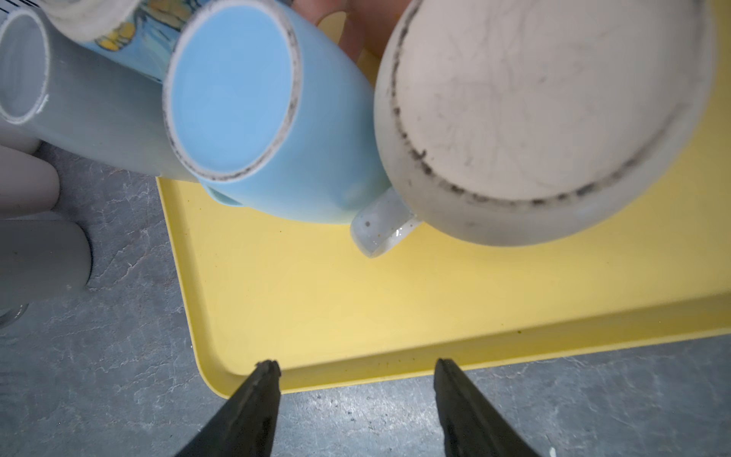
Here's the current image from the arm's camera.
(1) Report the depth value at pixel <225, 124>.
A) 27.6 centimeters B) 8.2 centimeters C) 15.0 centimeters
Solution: B)
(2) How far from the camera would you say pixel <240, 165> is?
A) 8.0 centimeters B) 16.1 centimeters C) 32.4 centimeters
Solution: A)
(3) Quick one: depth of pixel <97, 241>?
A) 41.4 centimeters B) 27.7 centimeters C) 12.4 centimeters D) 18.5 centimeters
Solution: B)
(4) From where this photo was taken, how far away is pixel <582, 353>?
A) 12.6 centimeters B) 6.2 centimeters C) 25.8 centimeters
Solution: A)
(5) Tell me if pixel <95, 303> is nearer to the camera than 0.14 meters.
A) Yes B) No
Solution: B)
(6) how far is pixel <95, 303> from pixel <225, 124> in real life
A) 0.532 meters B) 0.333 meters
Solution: B)
